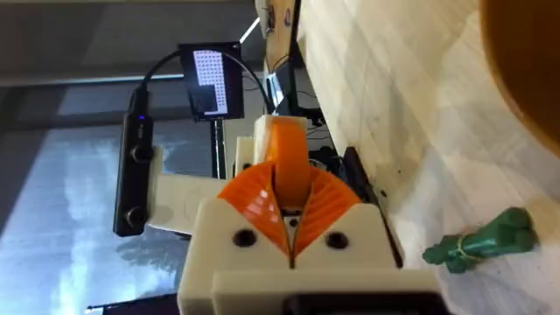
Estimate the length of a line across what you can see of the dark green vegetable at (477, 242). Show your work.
Actual size ≈ 9.1 cm
Endpoints: (425, 260), (532, 225)
Size in the image = √((532 - 425)² + (260 - 225)²) = 113 px
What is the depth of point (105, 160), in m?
2.552
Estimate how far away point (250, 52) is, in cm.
286.3
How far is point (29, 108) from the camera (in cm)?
273.0
